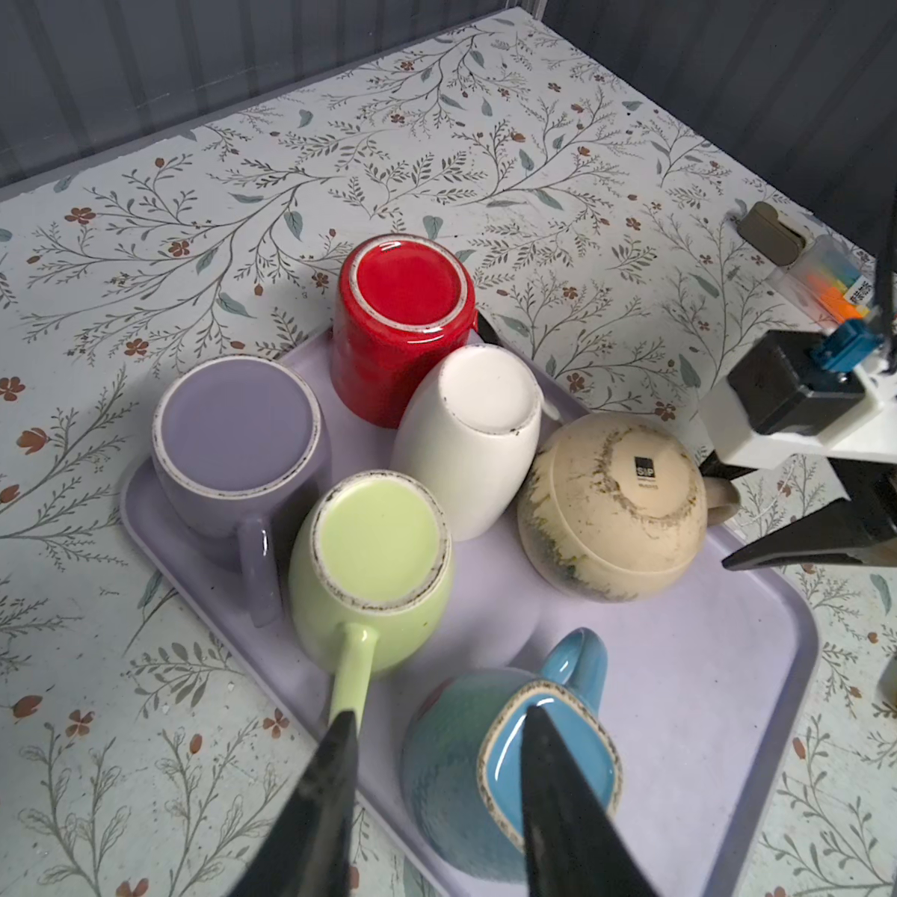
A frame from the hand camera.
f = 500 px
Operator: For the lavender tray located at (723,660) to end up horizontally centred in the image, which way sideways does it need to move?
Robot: left
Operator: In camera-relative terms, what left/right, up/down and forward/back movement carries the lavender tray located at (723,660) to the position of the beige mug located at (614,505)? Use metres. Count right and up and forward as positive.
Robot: [-0.092, +0.098, -0.067]
